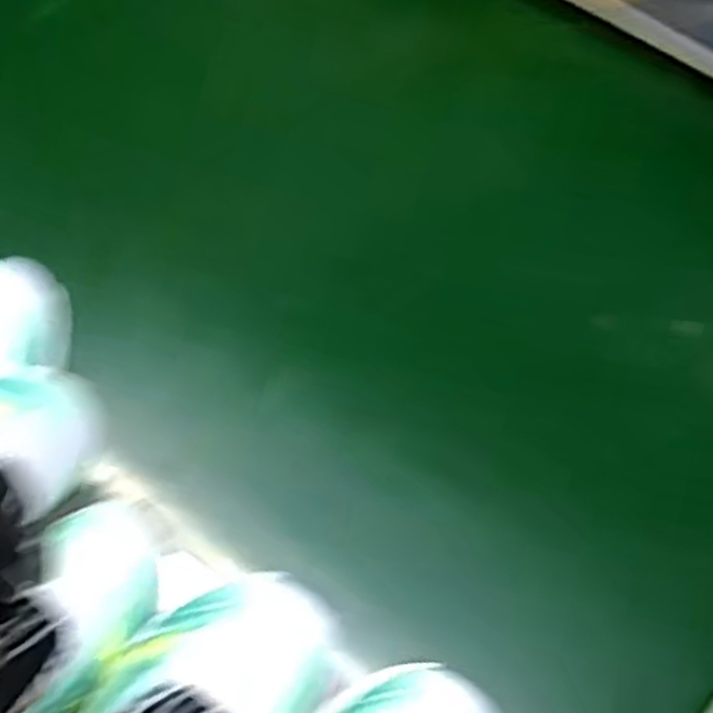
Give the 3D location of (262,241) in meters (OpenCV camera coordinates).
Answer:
(-0.120, -0.137, 1.106)

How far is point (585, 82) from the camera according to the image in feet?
2.938

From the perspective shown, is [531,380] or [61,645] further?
[531,380]

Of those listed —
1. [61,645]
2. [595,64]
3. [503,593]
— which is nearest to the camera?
[61,645]

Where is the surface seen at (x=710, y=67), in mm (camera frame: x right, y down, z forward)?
(267, -221, 776)

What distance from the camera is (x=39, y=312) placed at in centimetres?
51.5

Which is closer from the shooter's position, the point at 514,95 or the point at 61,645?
the point at 61,645

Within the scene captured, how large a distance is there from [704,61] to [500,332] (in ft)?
1.107

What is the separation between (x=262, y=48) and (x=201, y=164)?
6.08 inches

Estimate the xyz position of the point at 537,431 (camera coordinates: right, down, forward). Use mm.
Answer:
(183, 83, 985)

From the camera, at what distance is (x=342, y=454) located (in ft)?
3.682

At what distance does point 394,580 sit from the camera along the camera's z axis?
42.20 inches

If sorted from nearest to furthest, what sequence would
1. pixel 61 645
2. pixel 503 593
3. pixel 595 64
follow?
pixel 61 645, pixel 595 64, pixel 503 593

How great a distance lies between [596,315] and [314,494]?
401 millimetres

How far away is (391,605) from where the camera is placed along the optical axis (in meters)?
1.077

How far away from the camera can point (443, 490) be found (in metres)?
1.045

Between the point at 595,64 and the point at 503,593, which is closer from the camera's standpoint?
the point at 595,64

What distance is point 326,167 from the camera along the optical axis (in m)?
1.060

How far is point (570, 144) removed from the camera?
3.074 ft

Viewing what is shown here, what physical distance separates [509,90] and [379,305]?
27.1 centimetres

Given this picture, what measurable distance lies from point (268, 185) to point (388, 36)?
0.717 ft

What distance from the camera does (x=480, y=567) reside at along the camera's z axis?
3.300 feet

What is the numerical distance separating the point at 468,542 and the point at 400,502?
3.72 inches
